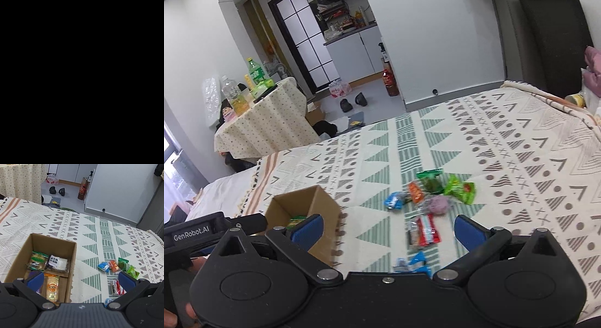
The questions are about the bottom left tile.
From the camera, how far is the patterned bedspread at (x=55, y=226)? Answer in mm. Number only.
553
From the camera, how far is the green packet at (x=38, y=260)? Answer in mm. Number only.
342
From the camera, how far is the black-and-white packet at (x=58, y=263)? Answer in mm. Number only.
347
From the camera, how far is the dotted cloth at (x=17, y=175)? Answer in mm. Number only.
587
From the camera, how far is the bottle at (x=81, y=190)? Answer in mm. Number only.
1786
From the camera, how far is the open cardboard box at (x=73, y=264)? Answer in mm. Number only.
282
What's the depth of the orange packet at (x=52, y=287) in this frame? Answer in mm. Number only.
286
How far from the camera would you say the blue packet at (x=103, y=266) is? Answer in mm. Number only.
406
